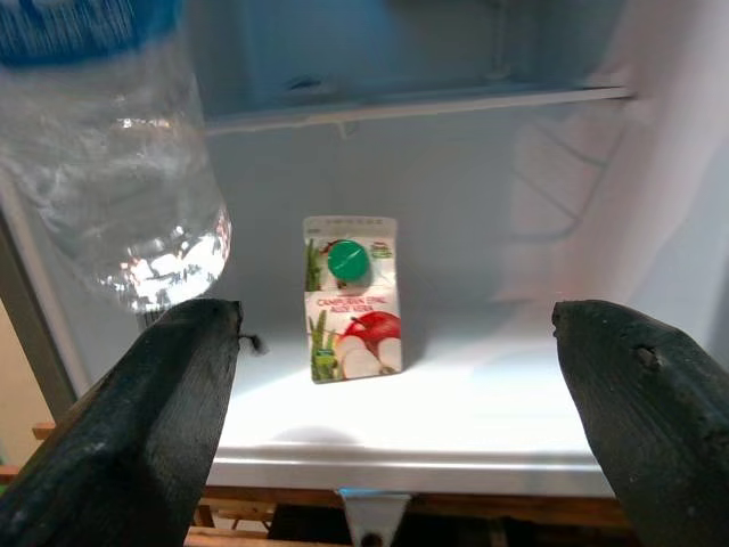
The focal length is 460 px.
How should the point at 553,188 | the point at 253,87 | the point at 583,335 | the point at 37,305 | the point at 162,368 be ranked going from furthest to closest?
the point at 253,87 > the point at 553,188 > the point at 37,305 > the point at 583,335 > the point at 162,368

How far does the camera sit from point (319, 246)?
328mm

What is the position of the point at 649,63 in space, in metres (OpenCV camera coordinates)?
(0.161, -0.118, 0.259)

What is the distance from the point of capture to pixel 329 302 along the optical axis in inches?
12.95

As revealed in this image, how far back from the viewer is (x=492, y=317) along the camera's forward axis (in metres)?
0.397

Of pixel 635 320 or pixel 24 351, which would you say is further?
pixel 24 351

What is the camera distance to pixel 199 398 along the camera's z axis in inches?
2.95

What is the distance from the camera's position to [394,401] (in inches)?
12.31

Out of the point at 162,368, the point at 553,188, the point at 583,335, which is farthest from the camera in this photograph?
the point at 553,188

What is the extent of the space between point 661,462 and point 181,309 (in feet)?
0.265

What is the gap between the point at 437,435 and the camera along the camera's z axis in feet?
0.914

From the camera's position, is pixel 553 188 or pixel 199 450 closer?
pixel 199 450

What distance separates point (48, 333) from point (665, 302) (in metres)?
0.351

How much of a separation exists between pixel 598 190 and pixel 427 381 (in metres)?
0.188

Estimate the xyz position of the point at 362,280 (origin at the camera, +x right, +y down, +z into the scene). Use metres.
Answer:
(-0.003, 0.007, 0.325)

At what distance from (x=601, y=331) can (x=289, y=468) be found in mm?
248

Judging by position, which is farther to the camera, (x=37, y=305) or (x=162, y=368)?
(x=37, y=305)

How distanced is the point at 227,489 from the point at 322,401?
0.271ft

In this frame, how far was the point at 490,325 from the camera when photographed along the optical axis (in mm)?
385

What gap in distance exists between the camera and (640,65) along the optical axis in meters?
0.269

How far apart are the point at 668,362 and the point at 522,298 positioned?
1.175ft

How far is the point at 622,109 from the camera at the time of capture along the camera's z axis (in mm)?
293

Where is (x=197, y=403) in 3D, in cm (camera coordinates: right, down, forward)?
(-2.7, 2.1, 7.4)
